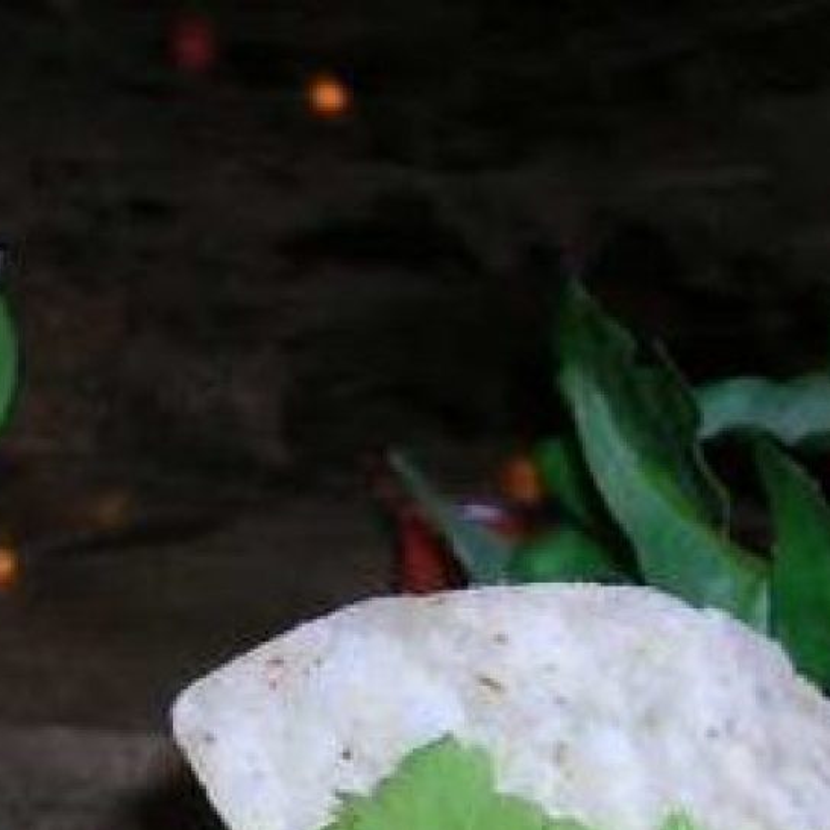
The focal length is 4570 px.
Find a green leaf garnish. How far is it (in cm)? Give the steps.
Location: (653, 465)
Edge pixels: (569, 290), (754, 625)
Apparent size = √((754 - 569)² + (625 - 290)²) = 383 px
True size ≈ 4.8 cm
Depth = focal length × true size / apparent size = 4570 × 4.8 / 383 = 57.3 cm
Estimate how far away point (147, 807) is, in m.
0.68
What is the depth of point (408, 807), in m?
0.48
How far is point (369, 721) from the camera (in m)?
0.49
